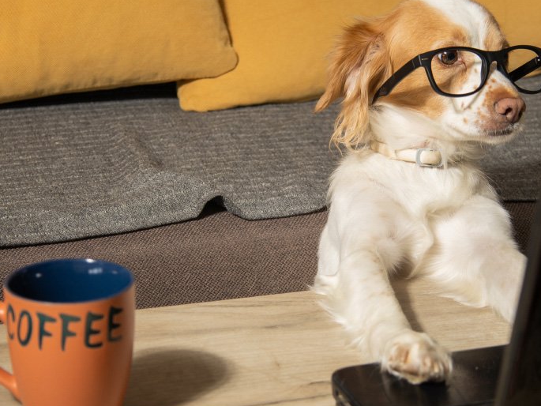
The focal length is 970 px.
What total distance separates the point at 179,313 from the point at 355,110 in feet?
1.84

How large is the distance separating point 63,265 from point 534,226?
0.41m

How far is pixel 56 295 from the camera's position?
806 millimetres

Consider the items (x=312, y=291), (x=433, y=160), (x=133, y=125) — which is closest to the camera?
(x=312, y=291)

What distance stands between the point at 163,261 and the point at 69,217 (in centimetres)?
17

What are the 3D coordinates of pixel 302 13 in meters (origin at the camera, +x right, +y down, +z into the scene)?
(0.07, -0.43, 2.20)

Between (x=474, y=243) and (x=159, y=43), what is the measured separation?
1030 mm

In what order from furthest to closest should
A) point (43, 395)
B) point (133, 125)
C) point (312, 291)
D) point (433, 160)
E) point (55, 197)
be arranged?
point (133, 125) > point (55, 197) > point (433, 160) > point (312, 291) > point (43, 395)

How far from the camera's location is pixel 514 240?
1.39m

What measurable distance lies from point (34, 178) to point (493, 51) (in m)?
0.86

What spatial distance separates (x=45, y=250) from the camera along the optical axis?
5.12 ft

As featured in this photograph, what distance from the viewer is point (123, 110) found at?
7.10 feet

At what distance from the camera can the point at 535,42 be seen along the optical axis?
2319mm

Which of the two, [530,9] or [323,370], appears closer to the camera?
[323,370]

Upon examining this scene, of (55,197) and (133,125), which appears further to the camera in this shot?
(133,125)

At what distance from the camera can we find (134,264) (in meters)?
1.57

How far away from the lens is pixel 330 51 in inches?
61.3

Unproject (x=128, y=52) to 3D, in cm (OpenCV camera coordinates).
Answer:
(-30, -32, 210)

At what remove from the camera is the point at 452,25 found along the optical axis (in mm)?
1437

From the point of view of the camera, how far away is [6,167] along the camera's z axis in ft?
6.01

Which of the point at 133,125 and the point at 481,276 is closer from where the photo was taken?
the point at 481,276

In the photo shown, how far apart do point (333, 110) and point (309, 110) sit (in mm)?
65

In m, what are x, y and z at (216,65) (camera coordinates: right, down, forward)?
(-0.12, -0.30, 2.16)
